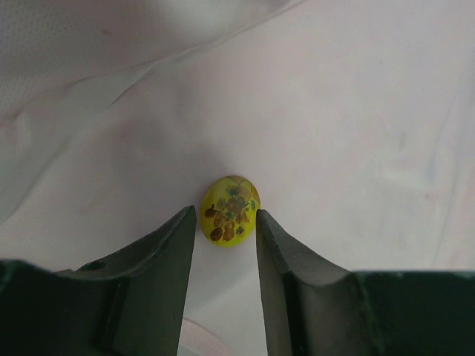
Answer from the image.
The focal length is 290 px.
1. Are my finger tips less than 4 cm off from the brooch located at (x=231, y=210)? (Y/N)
Y.
